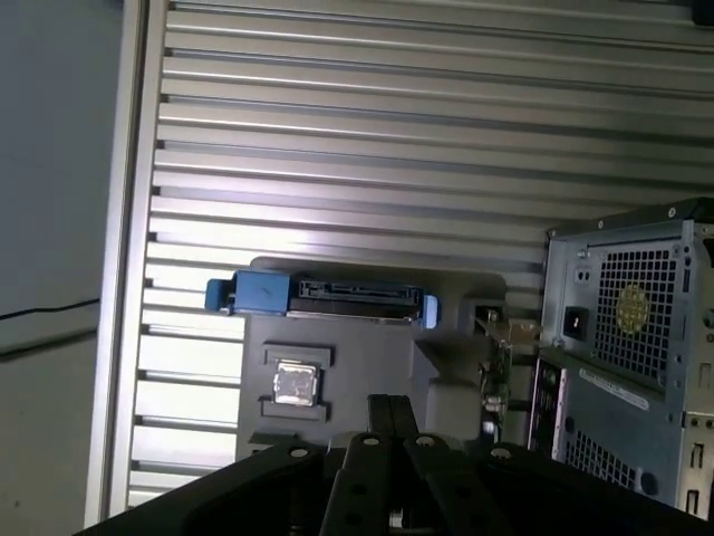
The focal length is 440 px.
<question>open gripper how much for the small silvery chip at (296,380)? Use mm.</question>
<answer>34</answer>
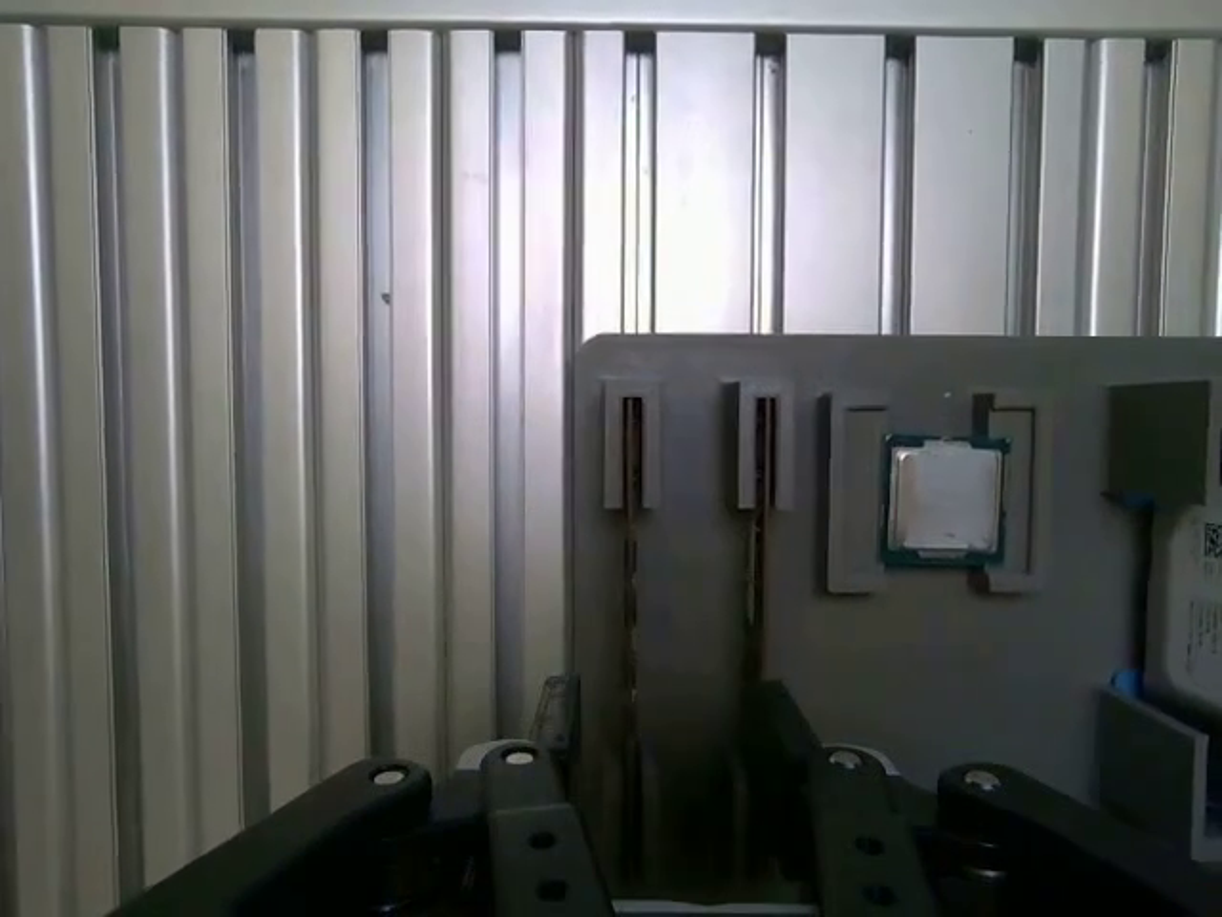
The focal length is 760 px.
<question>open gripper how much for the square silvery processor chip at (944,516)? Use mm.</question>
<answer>33</answer>
